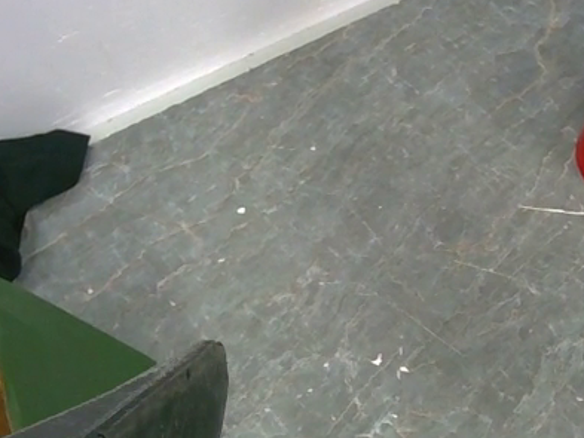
For this image, is the camera closer to the spot at (464, 12) or not, when compared with the spot at (247, 410)? Write 1 for yes and 0 for no.
Answer:
0
Next, the distance between the spot at (351, 202) and the spot at (164, 242). Reply in plain English.
Answer:
My estimate is 18.4cm.
Judge whether the spot at (351, 202) lies more than 100cm away from the camera. Write 1 for yes and 0 for no.
Answer:
0
Estimate the real-world distance between the spot at (427, 107) and the spot at (247, 410). Reply in plain English.
Answer:
35.8cm or so.
Straight-line distance, the spot at (315, 155) to the spot at (464, 12)? Reply in plain English.
Answer:
Around 25.0cm.
What's the distance from my viewpoint to the spot at (164, 242)? Reply in plain English.
Answer:
It's roughly 65.4cm from the lens.
Determine whether the spot at (17, 0) is located at a distance greater than 100cm from the camera. Write 1 for yes and 0 for no.
Answer:
0
What is the depth value of the spot at (427, 107)? Reply in plain English.
Answer:
Estimated at 68.2cm.
